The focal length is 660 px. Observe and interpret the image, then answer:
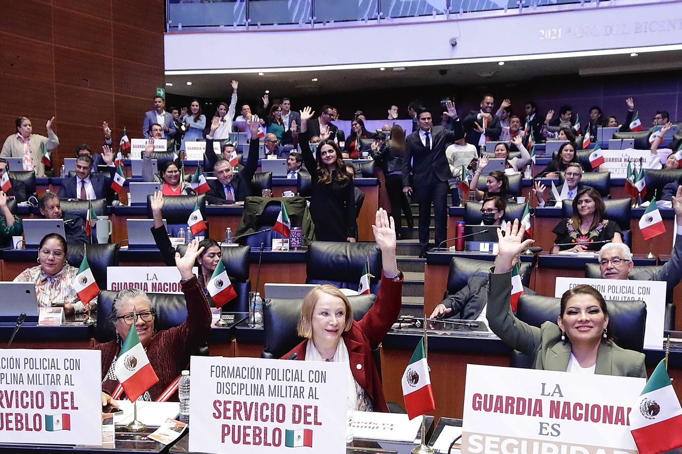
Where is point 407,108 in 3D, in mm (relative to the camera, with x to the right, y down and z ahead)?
(1641, -2829, 16037)

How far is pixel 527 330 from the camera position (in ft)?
8.95

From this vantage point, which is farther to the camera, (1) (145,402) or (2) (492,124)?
(2) (492,124)

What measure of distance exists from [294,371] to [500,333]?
104 centimetres

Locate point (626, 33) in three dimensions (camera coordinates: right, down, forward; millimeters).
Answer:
(4956, -3343, 11361)

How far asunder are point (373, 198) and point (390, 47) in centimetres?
540

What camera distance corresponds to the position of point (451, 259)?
483 cm

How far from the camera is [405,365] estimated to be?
3.66 m

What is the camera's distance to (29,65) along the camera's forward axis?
35.6ft

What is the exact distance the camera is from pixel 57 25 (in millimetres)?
11268

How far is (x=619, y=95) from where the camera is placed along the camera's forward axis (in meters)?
13.6

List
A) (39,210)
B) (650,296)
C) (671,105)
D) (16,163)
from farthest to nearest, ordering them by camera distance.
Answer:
(671,105) → (16,163) → (39,210) → (650,296)

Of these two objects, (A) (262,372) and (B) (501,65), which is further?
(B) (501,65)

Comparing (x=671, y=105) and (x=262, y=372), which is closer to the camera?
(x=262, y=372)

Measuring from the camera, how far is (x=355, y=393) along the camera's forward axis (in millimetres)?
2611

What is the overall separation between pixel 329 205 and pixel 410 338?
7.74 feet

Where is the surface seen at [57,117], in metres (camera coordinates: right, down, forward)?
(-4.62, -1.78, 11.33)

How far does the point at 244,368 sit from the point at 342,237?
3.75m

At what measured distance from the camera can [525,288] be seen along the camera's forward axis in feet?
14.5

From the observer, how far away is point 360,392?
2.66 metres

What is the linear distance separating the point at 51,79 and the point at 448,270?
8.81 meters

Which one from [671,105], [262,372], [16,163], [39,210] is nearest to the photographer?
[262,372]

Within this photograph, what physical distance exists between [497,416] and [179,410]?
1.22 meters
